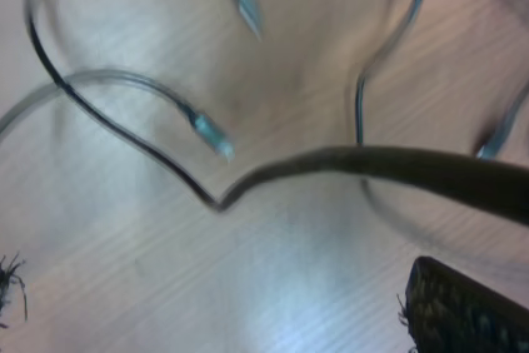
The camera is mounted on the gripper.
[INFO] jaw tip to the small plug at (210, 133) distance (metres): 0.22
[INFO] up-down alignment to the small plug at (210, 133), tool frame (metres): down 0.06
